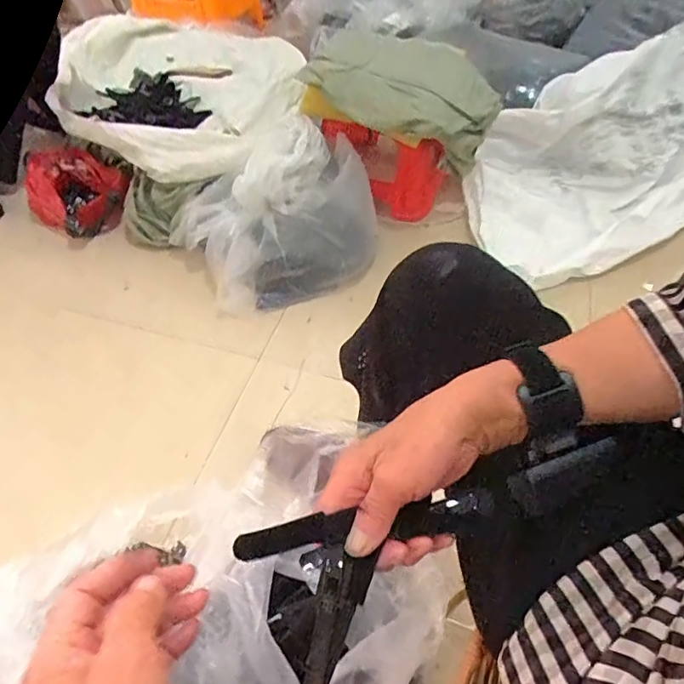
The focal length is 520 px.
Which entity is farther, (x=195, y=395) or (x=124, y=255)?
(x=124, y=255)

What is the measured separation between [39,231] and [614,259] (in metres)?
1.340

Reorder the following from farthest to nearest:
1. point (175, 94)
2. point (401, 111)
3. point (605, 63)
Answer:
point (175, 94), point (605, 63), point (401, 111)

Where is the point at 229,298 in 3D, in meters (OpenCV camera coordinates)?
(-0.227, -0.088, 1.037)

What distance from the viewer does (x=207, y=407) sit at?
935 mm

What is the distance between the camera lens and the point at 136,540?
736mm

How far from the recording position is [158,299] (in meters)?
1.108

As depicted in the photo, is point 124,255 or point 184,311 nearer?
point 184,311

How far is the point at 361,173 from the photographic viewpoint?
3.742 ft

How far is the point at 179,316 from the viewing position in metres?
1.069

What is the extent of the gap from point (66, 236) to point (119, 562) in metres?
1.095

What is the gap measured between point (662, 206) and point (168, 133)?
3.784 ft

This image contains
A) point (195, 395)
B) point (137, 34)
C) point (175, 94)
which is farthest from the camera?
point (137, 34)

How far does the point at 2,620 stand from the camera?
590mm

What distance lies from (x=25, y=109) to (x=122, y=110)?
0.987 ft

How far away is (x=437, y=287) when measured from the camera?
0.460 m

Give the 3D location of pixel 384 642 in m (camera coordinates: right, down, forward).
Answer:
(0.040, 0.283, 0.485)

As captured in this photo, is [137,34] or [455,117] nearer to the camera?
[455,117]

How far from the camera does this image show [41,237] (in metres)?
1.222

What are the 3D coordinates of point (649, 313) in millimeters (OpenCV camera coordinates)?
(195, -18, 326)

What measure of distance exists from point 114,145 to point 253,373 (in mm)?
619

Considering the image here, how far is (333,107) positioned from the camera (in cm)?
107.0

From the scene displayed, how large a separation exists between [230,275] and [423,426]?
783 millimetres
